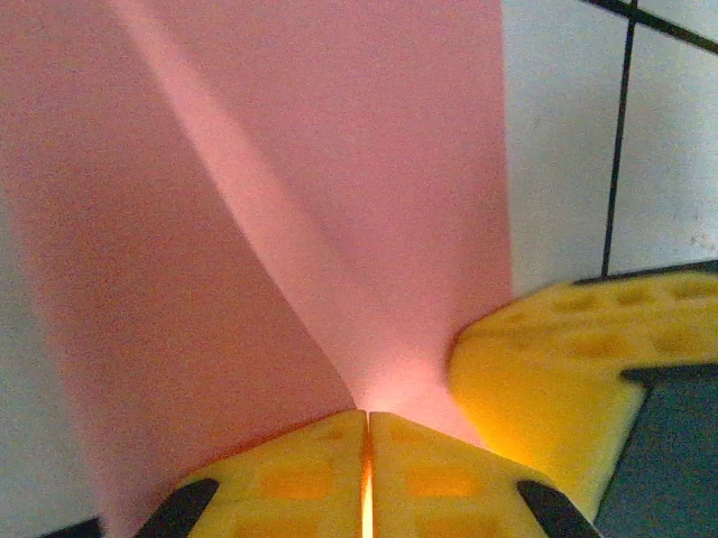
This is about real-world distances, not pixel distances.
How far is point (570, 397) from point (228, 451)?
6.2cm

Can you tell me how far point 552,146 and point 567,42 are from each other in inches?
1.01

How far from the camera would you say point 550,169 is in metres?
0.115

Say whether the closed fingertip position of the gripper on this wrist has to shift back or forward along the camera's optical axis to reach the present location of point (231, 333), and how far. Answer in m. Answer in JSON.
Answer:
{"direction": "back", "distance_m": 0.019}

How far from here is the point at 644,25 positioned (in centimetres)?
12.8

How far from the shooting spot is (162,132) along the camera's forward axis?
0.064m

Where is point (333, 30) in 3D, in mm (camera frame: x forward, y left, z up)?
(76, 4, 42)

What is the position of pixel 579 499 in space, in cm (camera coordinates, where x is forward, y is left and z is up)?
(8.1, -4.1, -4.2)

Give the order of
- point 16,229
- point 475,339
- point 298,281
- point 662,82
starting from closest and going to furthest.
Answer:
1. point 16,229
2. point 298,281
3. point 475,339
4. point 662,82

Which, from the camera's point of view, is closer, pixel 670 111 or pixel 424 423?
pixel 424 423

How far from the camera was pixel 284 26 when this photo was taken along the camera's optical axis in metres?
0.071

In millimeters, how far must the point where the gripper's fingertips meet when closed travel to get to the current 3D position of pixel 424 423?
18

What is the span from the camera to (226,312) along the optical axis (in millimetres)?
74

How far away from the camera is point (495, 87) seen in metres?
0.099

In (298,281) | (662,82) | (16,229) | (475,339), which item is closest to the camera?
(16,229)

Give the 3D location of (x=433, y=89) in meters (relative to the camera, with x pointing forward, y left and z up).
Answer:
(0.090, -0.016, 0.037)

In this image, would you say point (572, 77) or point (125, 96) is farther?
point (572, 77)

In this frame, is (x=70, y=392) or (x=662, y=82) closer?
(x=70, y=392)

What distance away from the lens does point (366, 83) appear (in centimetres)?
8.1

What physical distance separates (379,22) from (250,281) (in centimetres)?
5.2

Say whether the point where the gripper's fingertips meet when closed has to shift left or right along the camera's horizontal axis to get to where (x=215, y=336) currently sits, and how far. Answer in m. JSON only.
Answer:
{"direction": "left", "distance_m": 0.025}

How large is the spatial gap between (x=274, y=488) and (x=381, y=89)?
7.2cm

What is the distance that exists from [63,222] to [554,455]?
0.296ft

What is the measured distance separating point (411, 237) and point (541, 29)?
0.061 meters

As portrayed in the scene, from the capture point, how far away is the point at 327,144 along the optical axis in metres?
0.079

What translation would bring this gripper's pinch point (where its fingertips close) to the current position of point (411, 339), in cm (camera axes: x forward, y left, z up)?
(0.4, -1.0, 1.9)

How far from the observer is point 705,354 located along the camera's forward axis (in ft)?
0.244
